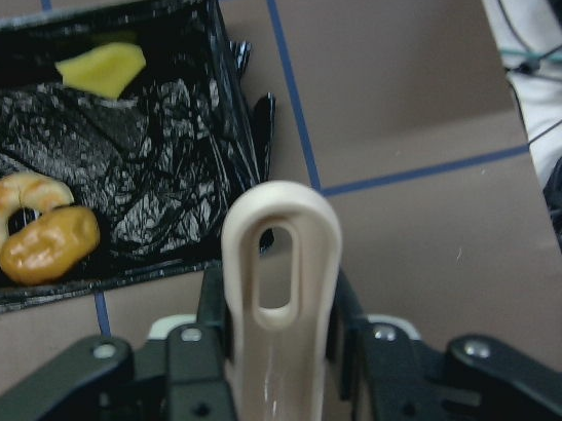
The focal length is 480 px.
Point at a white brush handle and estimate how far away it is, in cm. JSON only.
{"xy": [277, 375], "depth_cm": 15.1}
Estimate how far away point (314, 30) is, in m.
0.53
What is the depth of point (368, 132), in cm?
50.2
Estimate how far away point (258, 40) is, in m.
0.52
